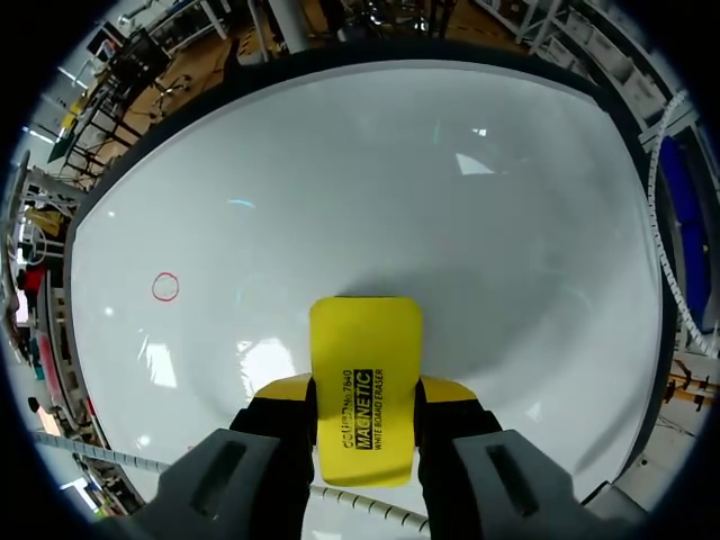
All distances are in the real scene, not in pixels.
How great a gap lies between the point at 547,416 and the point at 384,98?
0.263m

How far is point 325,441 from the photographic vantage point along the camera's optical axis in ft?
0.283

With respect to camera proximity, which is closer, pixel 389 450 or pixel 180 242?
pixel 389 450

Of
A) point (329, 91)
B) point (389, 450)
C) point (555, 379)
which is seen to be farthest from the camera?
point (329, 91)

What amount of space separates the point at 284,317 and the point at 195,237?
9.3cm

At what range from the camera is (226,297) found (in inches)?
5.26

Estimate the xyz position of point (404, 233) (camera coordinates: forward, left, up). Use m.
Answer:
(0.129, -0.021, 0.023)

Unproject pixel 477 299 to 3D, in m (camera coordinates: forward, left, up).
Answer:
(0.124, -0.063, -0.014)

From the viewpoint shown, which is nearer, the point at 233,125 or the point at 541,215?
the point at 541,215

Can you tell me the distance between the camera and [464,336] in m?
0.123

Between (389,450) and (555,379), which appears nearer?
(389,450)

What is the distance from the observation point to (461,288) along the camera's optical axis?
0.125 metres

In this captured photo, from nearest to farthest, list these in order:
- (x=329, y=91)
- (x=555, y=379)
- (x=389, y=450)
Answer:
1. (x=389, y=450)
2. (x=555, y=379)
3. (x=329, y=91)

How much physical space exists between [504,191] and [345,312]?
0.403 feet

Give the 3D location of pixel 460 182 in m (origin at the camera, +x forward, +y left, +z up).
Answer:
(0.129, -0.058, 0.056)

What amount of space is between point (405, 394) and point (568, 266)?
5.50 inches

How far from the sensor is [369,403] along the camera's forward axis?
8.8 cm

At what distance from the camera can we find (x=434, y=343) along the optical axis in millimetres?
124

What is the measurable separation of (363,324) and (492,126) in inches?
6.38

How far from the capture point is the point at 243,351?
5.14 inches

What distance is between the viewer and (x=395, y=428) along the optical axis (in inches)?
3.42

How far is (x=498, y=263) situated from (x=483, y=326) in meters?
0.038

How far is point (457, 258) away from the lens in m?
0.126
